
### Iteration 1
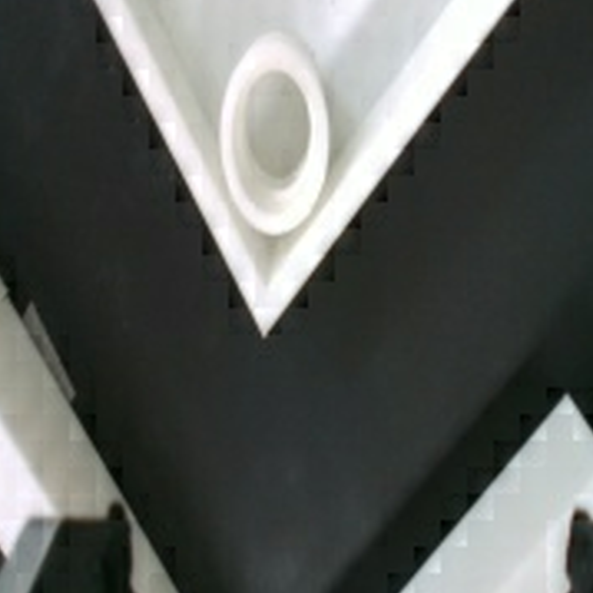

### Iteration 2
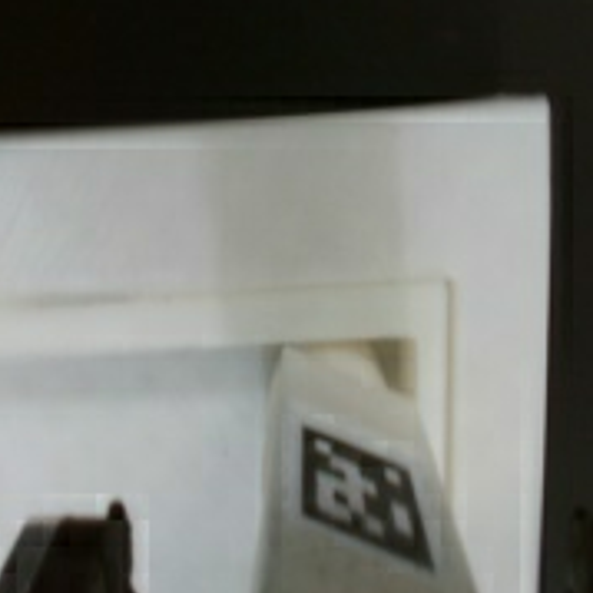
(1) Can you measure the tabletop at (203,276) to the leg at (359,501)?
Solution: 4.7 centimetres.
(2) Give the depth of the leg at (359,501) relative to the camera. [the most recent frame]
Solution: 8.2 centimetres.
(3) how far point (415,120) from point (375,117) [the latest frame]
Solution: 0.8 centimetres.
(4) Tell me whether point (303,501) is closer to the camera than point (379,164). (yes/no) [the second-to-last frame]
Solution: No.
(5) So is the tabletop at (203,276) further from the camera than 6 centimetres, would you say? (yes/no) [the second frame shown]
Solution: Yes.
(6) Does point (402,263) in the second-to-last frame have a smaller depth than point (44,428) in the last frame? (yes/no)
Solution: No.
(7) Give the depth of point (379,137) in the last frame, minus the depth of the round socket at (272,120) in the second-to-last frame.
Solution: -7.5 centimetres.
